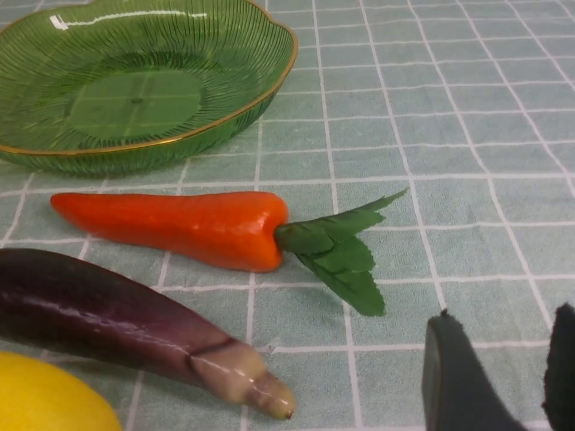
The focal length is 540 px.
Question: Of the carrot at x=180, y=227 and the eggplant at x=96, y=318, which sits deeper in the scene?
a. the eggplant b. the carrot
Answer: b. the carrot

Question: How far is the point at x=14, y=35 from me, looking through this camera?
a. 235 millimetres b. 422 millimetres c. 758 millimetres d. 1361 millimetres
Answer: b. 422 millimetres

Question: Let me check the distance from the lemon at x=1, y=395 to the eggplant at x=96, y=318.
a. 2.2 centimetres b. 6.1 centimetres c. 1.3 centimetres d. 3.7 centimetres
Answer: b. 6.1 centimetres

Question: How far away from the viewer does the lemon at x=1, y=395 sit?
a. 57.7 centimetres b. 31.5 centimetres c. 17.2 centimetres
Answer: c. 17.2 centimetres

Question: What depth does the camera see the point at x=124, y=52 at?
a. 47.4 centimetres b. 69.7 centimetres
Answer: a. 47.4 centimetres

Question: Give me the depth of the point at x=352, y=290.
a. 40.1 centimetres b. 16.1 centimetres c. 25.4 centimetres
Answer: c. 25.4 centimetres

